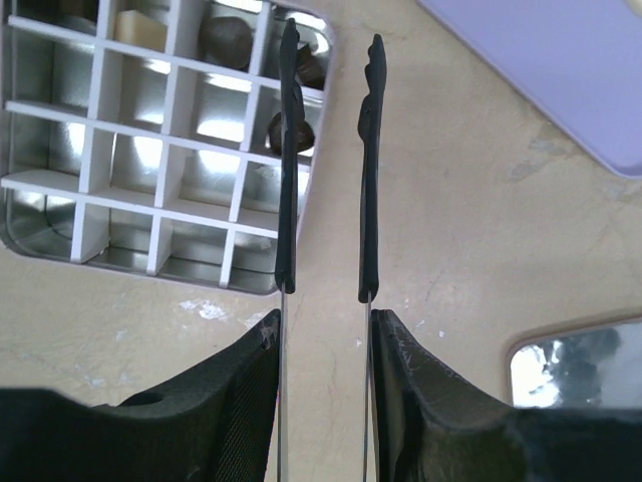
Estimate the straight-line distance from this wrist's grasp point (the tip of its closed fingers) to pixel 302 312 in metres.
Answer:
0.211

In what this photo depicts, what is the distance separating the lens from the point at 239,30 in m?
0.276

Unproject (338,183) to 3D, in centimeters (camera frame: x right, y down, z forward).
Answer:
(1.4, -4.4, 33.0)

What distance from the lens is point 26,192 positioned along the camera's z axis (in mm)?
297

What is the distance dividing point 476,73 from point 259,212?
0.191m

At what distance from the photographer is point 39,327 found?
0.355 metres

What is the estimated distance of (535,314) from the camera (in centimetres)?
36.1

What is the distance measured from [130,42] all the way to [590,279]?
1.270 ft

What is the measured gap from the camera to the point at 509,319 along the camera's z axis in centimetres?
36.1

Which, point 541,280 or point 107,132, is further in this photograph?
point 541,280

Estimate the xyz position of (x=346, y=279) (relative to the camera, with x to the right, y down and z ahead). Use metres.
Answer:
(0.022, 0.031, 0.349)

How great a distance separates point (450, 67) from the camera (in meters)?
0.310

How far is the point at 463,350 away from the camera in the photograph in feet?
1.206

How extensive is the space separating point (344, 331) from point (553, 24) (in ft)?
0.934

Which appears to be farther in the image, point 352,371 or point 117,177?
point 352,371

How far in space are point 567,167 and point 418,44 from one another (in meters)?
0.153

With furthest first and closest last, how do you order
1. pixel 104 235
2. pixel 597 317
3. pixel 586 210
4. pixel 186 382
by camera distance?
pixel 597 317 → pixel 586 210 → pixel 104 235 → pixel 186 382

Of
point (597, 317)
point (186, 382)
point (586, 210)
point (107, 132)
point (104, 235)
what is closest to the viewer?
point (186, 382)

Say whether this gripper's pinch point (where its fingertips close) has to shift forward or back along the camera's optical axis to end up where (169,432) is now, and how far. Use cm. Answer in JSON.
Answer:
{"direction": "back", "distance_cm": 9.6}

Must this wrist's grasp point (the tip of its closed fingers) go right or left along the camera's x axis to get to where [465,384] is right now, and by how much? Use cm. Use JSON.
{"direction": "right", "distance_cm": 2.5}

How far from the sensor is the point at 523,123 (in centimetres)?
32.1

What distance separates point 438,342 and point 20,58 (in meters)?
0.353

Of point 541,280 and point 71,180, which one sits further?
point 541,280

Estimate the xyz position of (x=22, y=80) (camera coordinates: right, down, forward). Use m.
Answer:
(-0.178, -0.096, 0.273)

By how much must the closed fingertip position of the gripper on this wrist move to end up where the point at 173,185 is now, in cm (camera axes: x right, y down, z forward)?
(-10.1, -6.3, 14.3)

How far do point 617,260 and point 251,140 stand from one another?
319mm

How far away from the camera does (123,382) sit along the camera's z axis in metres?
0.368
